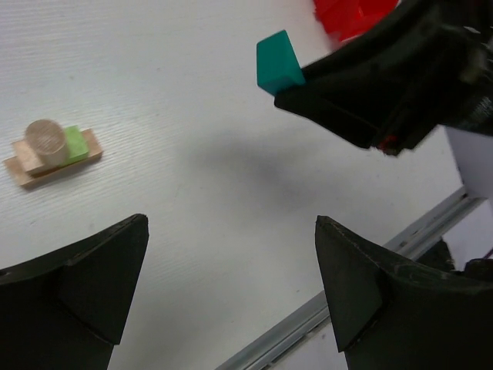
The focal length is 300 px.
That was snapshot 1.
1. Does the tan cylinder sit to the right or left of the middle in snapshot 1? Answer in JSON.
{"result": "left"}
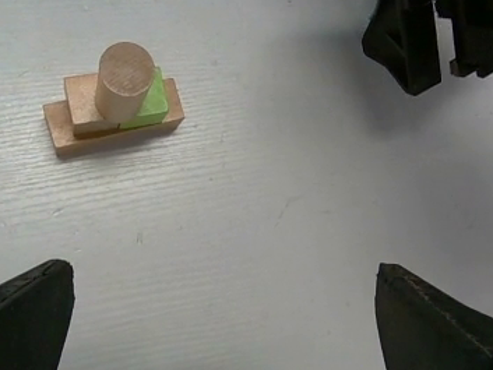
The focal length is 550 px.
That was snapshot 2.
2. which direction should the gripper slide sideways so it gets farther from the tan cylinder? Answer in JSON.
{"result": "right"}
